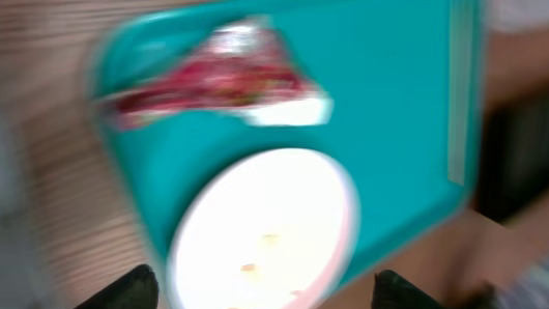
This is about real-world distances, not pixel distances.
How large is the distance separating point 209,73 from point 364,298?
0.35 meters

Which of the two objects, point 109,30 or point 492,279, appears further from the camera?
point 492,279

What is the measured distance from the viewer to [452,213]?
1.551 feet

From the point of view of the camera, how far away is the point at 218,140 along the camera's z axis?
0.26 meters

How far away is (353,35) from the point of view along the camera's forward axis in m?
0.31

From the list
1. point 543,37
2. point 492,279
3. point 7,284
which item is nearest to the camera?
point 7,284

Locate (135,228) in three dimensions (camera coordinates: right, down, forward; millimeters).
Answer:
(-104, 56, 247)

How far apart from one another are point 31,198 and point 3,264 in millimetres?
45

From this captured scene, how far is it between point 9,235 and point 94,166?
0.07 m

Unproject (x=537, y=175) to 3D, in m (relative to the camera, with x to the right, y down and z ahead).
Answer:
(0.433, 0.035, 0.559)

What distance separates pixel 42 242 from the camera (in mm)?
216

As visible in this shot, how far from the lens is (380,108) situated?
35.6 cm

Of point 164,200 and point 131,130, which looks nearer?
point 131,130

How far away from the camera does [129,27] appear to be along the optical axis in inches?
8.07

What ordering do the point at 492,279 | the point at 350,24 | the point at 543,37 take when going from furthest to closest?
the point at 492,279, the point at 543,37, the point at 350,24

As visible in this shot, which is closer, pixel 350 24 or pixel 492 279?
pixel 350 24

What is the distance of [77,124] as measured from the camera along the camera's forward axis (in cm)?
21.2

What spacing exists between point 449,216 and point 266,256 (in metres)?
0.32

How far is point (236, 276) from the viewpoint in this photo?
29.7 cm

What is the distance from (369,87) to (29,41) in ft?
0.92

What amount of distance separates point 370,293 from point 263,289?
18.5cm

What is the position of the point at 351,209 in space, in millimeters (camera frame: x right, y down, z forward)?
(79, 57, 347)

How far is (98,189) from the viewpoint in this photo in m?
0.23
